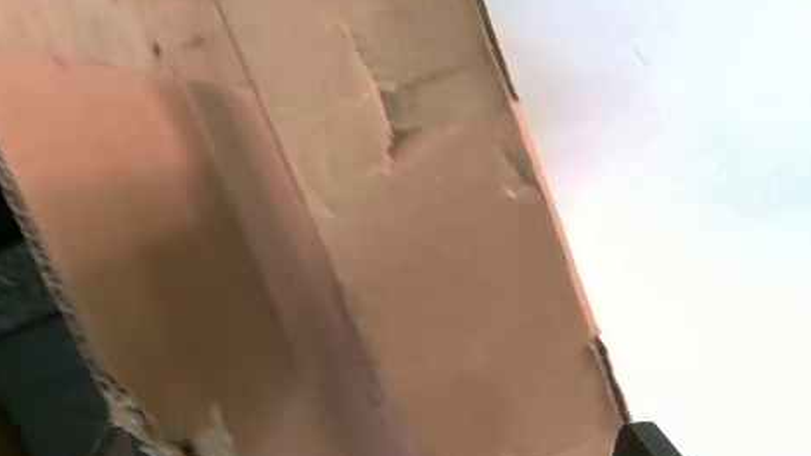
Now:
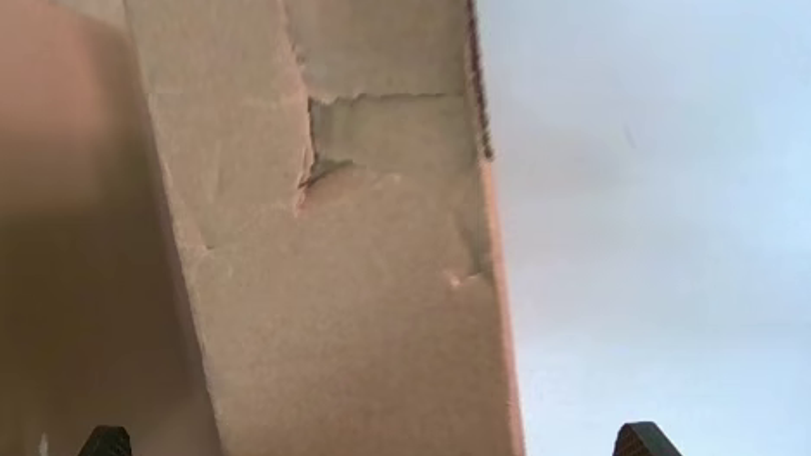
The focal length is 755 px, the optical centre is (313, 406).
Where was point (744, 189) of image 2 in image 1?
[761, 74]
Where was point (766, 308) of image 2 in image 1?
[808, 177]
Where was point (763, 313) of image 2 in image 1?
[806, 183]
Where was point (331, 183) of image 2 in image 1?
[407, 146]
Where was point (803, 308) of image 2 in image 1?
out of view
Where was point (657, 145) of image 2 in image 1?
[670, 56]
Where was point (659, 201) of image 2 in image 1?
[683, 105]
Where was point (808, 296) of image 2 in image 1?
out of view
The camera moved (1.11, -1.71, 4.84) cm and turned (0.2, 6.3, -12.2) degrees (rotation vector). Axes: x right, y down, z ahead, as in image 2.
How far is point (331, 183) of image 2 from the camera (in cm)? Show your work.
In image 1: (407, 146)
Lens distortion: small
With the camera's turn undone = (407, 146) rotated by (-0.2, -6.3, 12.2) degrees = (376, 169)
Shift in x = 376 - 331 = 45 px
Pixels from centre = 376 - 313 = 63 px
Depth = (focal length · move right - pixels from centre · move ahead) / shift = (755 · 1.11 - 63 · 4.84) / 45 = (838.05 - 304.92) / 45 = 533.13 / 45 = 11.8 cm
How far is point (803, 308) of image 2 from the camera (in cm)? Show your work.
In image 1: out of view, so can't triangulate
Estimated depth ≈ 35.1 cm
